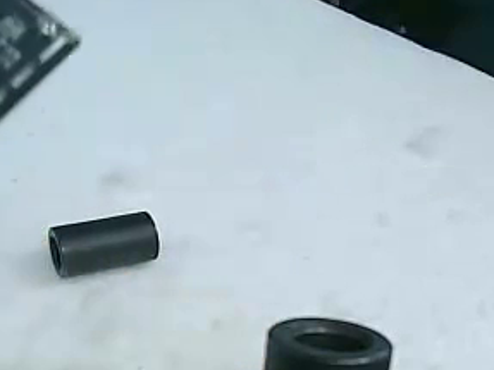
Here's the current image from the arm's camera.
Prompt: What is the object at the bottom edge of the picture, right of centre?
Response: It is a dark hollow cylinder with its open end facing up, partly cut off by the picture's edge.

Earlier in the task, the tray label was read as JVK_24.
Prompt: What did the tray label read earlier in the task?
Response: The tray label read JVK_24.

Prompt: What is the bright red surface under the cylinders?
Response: The surface under the cylinders is not bright red; it is a whitish, pale colour.

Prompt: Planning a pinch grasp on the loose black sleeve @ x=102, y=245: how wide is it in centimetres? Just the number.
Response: 1.7

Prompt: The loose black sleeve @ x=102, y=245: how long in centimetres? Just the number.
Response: 3.5

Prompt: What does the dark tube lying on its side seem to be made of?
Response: It seems to be made of a dark, smooth material, either metal or plastic.

